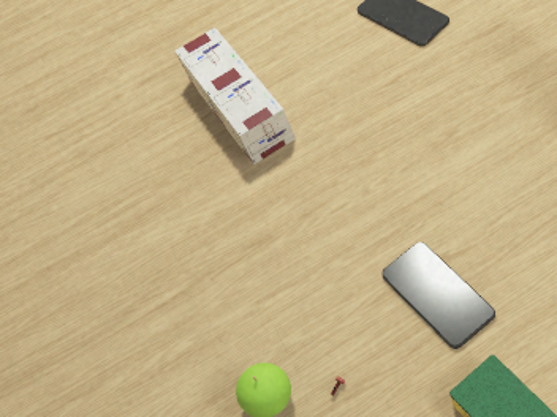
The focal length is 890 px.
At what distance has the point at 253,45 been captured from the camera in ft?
4.67

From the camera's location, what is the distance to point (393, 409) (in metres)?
1.03

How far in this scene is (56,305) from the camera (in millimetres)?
1241

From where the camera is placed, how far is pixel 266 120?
1237mm

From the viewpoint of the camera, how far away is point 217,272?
47.23 inches

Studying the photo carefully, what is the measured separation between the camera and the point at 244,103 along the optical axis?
4.141 ft

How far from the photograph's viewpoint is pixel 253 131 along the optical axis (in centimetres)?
124.0

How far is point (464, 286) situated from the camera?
1077mm

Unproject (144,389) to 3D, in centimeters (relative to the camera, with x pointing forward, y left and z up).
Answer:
(113.3, 16.2, -22.2)

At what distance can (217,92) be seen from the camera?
4.225 ft
